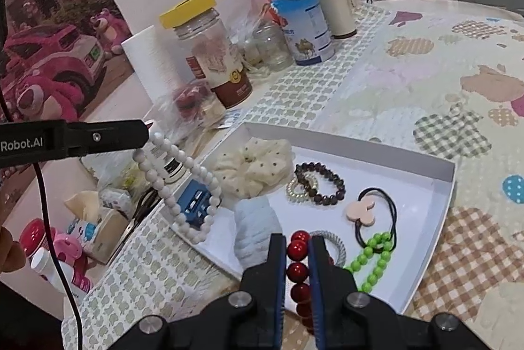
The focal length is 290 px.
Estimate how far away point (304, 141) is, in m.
0.413
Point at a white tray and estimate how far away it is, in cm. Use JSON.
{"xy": [439, 224], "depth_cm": 25.5}
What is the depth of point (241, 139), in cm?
47.5
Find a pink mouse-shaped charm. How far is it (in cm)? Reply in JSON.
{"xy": [364, 212], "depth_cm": 30.2}
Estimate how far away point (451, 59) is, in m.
0.478
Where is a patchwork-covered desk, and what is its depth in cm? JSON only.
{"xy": [493, 139], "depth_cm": 31.6}
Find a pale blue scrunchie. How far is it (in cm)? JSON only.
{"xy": [256, 228], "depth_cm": 28.7}
